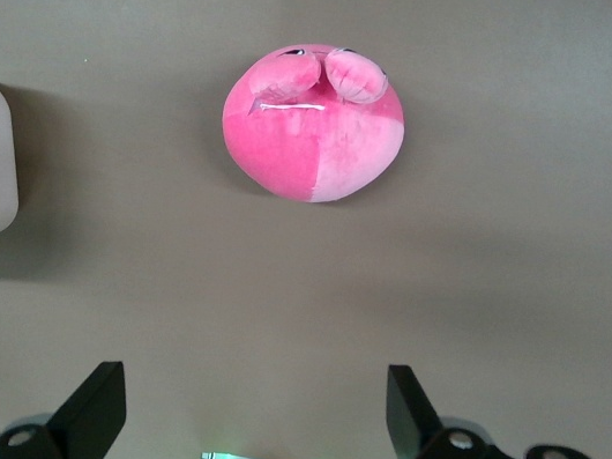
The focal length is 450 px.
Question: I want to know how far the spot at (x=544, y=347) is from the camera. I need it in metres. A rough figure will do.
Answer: 0.61

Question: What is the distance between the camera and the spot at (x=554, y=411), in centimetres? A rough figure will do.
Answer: 64

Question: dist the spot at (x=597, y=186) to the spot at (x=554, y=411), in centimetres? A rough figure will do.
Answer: 32

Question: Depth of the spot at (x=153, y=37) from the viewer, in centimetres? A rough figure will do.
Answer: 51

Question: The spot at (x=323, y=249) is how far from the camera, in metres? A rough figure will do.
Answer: 0.58

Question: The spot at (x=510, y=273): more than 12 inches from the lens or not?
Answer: Yep

